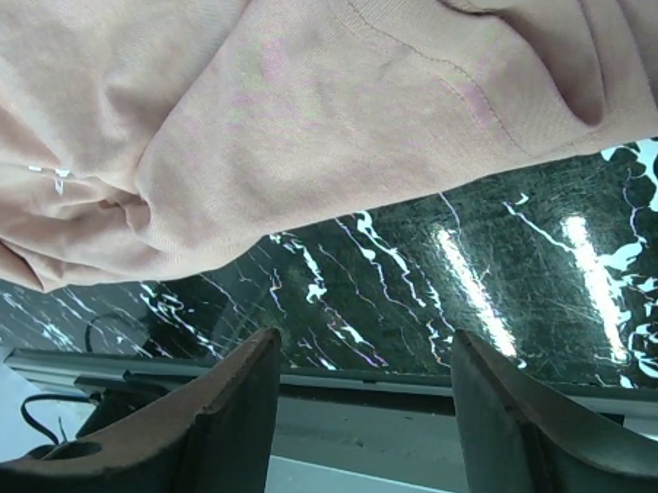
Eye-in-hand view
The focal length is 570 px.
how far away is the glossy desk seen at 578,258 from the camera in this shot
0.215 m
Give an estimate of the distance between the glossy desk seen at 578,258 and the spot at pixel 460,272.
0.054 m
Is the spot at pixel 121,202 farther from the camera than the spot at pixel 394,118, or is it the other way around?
the spot at pixel 121,202
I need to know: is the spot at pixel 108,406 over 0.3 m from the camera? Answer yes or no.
yes
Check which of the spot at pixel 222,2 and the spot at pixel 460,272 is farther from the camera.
the spot at pixel 460,272
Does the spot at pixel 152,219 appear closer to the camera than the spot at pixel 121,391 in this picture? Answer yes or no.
yes
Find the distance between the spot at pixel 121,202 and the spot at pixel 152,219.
0.069 m
